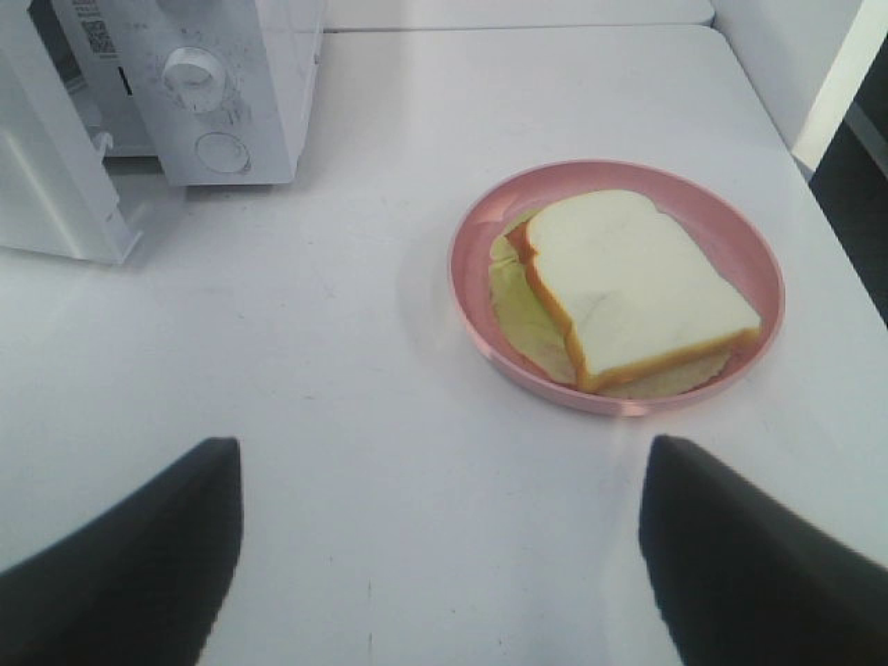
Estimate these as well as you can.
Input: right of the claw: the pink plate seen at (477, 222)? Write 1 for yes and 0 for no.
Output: 1
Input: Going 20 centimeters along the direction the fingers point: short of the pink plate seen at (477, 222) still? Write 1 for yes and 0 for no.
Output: 1
